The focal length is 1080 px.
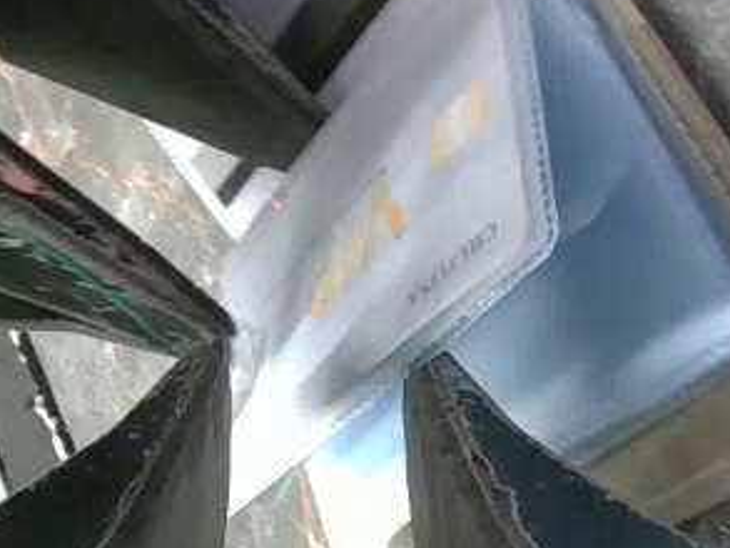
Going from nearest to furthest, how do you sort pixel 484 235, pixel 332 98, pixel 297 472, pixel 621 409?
pixel 484 235 → pixel 621 409 → pixel 332 98 → pixel 297 472

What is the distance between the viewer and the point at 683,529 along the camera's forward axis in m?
0.154

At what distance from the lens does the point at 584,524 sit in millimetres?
85

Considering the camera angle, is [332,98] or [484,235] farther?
[332,98]

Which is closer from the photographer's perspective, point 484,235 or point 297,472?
point 484,235

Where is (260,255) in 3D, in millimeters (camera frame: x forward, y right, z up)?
(195, -19, 4)

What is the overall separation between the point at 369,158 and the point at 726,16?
0.054 meters

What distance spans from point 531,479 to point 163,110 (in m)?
0.126

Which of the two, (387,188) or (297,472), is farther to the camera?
(297,472)

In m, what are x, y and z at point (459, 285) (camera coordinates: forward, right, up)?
(0.130, 0.011, -0.001)

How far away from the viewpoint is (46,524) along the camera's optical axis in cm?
8.4

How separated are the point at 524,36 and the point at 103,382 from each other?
180 mm

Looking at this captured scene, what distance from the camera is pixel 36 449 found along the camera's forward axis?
1.047ft

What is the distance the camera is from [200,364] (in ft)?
0.435

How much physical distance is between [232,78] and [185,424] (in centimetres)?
8.7

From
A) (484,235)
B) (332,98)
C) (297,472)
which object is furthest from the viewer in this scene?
(297,472)

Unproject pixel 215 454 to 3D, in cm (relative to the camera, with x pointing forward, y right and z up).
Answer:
(12.8, -1.8, -2.1)

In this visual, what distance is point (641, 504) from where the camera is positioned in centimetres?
15.8

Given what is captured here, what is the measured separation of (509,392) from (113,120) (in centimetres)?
14.4

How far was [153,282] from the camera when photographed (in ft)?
0.521

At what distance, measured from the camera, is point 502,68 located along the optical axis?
0.137m

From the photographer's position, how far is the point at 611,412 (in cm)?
15.5

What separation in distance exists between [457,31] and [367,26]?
0.030 metres
